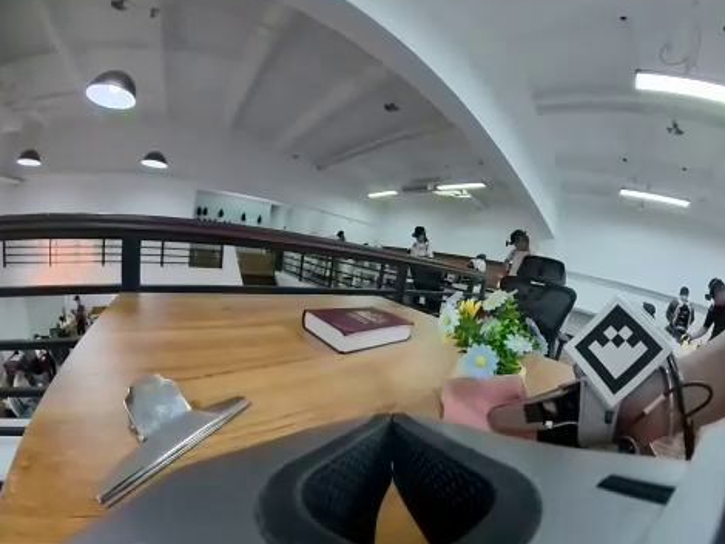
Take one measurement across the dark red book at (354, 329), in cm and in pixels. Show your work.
True size ≈ 24.1 cm
Opposite edges: (311, 331), (411, 327)
Apparent size = √((411 − 311)² + (331 − 327)²) = 100 px
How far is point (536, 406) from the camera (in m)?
0.189
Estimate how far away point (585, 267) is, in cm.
413.0
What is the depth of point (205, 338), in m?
0.369
